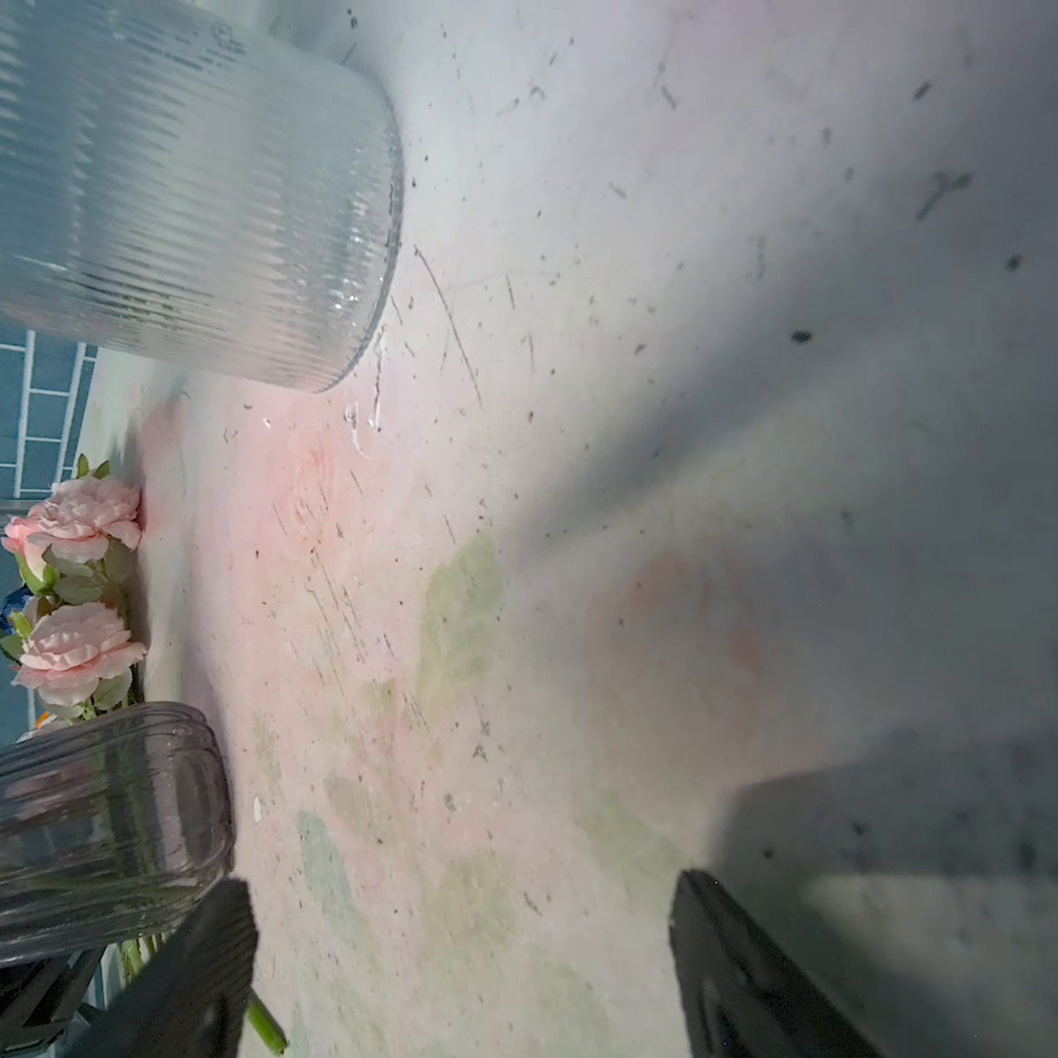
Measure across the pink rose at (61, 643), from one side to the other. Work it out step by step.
True span ≈ 5.6 cm
Edge pixels: (39, 620), (98, 684)
Apparent span = sqrt((98 - 39)^2 + (684 - 620)^2) = 87 px
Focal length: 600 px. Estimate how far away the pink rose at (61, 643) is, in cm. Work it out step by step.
Distance = focal length * true span / apparent span = 600 * 5.6 / 87 = 38.6 cm
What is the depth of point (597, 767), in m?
0.120
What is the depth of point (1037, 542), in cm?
6.9
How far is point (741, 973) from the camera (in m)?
0.072
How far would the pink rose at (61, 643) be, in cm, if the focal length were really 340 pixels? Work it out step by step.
Distance = focal length * true span / apparent span = 340 * 5.6 / 87 = 21.9 cm
